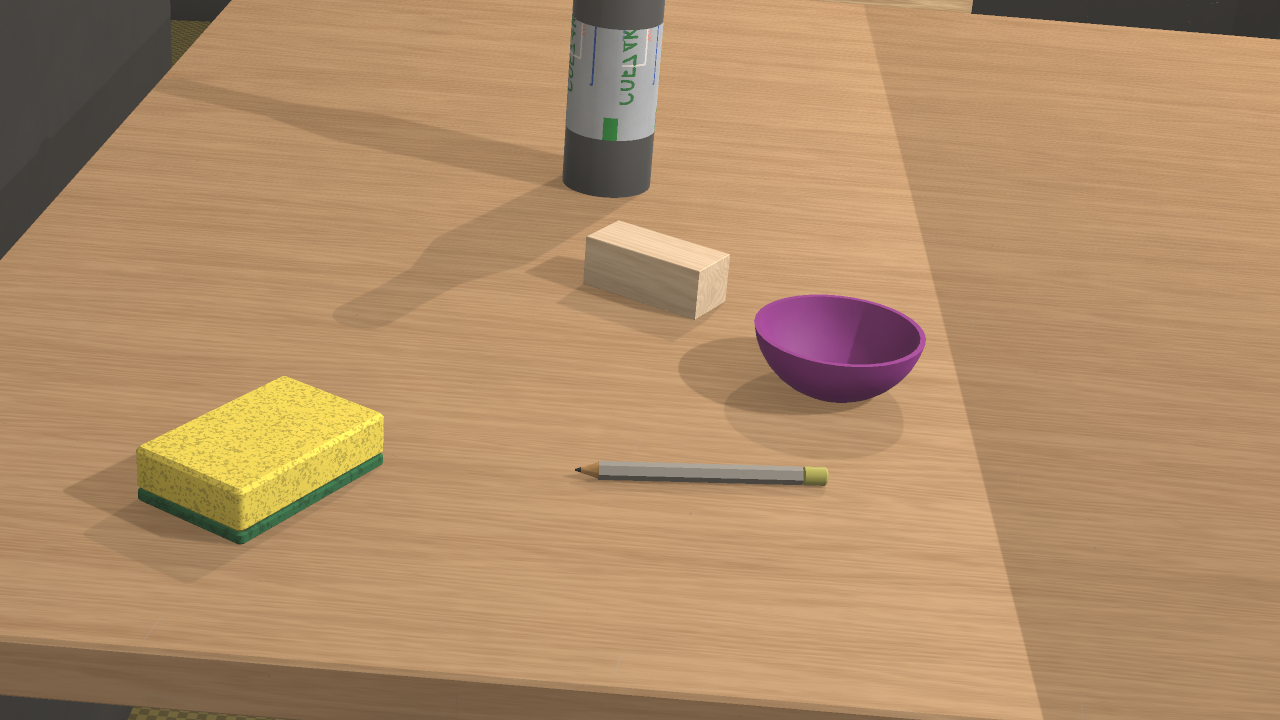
Operator: How far back from the lens is the bowl @ (838, 342)? Report lengths in inches.
Robot: 42.3
Operator: What distance is the sponge @ (259, 458) from the camera at? Report lengths in inches.
Robot: 34.4
Operator: Find the distance between point (548, 97) and the sponge @ (259, 458). Report lengths in inches.
Robot: 25.7
Operator: Point (45, 339) — depth? Report lengths in inches.
Robot: 40.6
Operator: For this image, determine the depth of the block @ (656, 269). Report lengths in inches.
Robot: 44.1
Operator: Please identify which of point (603, 93) and the pencil @ (706, 473) is nearest the camera.
Robot: pencil @ (706, 473)
Operator: Estimate the camera's range to point (548, 97). Report lengths in inches.
Robot: 57.9
